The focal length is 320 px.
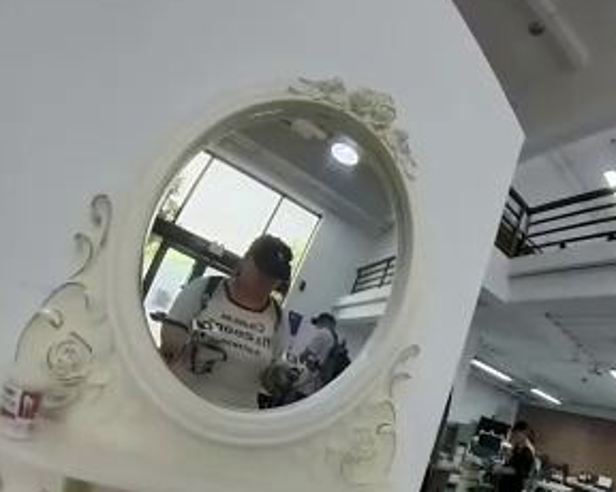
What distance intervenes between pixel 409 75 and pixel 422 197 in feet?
1.008

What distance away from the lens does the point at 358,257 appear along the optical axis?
2.201 ft

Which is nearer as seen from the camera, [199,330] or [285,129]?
[199,330]

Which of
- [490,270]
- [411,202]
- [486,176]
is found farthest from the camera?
[490,270]

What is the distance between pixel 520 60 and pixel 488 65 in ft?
13.216

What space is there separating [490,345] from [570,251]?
8.074 feet

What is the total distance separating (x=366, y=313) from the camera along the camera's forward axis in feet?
2.088

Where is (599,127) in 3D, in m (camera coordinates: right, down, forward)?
(3.504, -1.915, 3.198)

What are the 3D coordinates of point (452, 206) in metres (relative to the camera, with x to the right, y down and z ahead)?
(0.335, -0.111, 0.748)

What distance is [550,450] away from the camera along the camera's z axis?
395.7 cm

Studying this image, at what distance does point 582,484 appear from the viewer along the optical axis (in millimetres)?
3322

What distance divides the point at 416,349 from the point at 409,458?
0.824 feet

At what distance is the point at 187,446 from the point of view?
45.6 centimetres

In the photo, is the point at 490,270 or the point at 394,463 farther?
the point at 490,270

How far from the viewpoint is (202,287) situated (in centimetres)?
56.8

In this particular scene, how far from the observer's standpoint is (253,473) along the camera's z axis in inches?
18.35

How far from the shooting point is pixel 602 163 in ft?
13.099

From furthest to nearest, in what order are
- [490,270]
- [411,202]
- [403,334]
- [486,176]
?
[490,270] → [486,176] → [411,202] → [403,334]

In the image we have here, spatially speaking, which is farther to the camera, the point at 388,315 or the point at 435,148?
the point at 435,148

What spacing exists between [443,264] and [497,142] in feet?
1.586

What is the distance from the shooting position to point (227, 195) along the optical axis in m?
0.617

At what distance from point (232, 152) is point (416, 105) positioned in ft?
1.371

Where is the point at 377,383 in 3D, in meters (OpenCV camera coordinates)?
(0.121, 0.259, 0.570)
